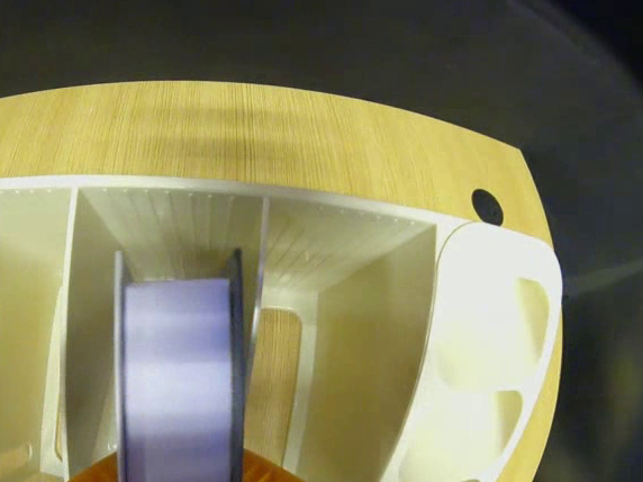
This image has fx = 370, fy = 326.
The point at <369, 389> is less than 90 mm from camera, true? no
The point at <443, 197> is less than 800 mm from camera, true? yes
The point at <272, 480> is less than 60 mm from camera, true? no
The point at <343, 199> is less than 300 mm from camera, true? yes
The point at <423, 274> is less than 130 mm from camera, true? no
